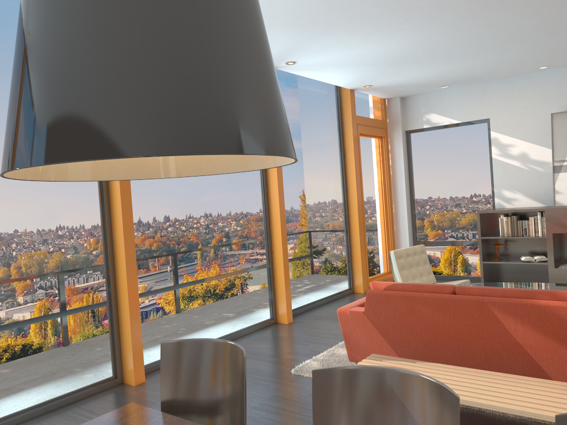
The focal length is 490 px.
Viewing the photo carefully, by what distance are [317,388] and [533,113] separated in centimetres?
705

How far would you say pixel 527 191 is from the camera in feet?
24.3

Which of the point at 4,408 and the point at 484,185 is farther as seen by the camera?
the point at 484,185

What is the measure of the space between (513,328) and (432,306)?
0.52 meters

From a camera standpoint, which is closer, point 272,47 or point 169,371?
point 169,371

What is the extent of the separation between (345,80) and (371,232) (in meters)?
2.56

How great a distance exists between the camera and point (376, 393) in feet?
5.15

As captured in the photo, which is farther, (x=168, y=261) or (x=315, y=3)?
(x=168, y=261)

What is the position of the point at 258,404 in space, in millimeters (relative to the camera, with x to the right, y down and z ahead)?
(-190, 1478, 3699)

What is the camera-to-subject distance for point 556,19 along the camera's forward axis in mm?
4950

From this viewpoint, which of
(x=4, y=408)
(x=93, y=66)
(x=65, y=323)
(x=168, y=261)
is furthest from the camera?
(x=168, y=261)

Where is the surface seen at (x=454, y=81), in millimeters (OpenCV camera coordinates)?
(2611, -1936, 7506)

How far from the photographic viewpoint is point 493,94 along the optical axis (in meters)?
7.63

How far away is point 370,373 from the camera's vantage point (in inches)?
62.4

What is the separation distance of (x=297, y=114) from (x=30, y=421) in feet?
15.4

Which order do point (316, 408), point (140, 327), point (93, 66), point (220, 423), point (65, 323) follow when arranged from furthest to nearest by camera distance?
1. point (140, 327)
2. point (65, 323)
3. point (220, 423)
4. point (316, 408)
5. point (93, 66)

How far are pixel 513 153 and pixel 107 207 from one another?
6044 mm

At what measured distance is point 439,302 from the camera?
336 centimetres

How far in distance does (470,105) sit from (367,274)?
3.15m

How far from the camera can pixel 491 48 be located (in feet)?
19.2

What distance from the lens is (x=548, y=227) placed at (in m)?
6.66

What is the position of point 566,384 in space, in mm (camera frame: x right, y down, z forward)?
(1621, 1009, 2811)

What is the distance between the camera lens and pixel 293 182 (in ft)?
21.6
